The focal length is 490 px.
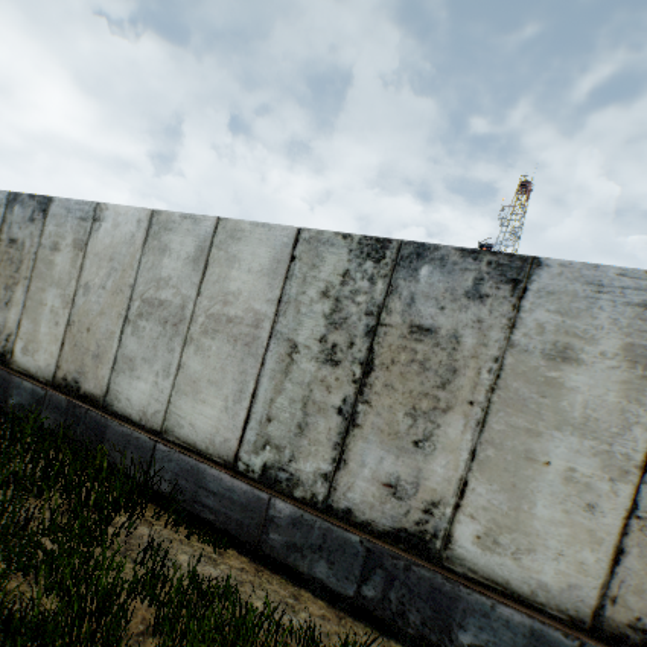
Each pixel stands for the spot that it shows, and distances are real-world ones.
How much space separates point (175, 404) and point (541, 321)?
423 cm

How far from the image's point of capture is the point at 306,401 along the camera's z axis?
5.31m

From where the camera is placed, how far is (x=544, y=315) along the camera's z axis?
4537 mm

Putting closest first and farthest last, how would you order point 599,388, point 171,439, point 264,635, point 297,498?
point 264,635, point 599,388, point 297,498, point 171,439

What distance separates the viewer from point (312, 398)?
5.29 meters

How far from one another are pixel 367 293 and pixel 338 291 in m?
0.33

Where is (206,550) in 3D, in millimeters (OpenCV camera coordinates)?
(-1311, 2542, 5102)

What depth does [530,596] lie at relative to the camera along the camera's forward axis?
4112mm

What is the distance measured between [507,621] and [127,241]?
6.47 metres

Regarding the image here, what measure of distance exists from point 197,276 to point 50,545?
3.55 m

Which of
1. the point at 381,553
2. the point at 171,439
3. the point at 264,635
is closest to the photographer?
the point at 264,635

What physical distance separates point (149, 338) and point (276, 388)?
6.99 ft

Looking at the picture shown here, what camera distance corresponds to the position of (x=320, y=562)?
15.9ft

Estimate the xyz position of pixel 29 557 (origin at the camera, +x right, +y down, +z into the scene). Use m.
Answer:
(-2.36, 1.88, 3.51)

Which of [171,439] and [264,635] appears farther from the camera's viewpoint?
[171,439]

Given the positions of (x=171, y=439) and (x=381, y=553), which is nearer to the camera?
(x=381, y=553)

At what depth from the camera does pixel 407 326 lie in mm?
5020

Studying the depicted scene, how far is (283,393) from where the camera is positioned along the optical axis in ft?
17.9

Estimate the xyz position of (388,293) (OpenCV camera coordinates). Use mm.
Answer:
(650, -287, 5171)

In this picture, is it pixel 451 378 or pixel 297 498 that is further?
pixel 297 498

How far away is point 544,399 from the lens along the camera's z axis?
14.4 ft

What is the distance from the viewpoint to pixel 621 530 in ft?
13.0

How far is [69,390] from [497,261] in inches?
239
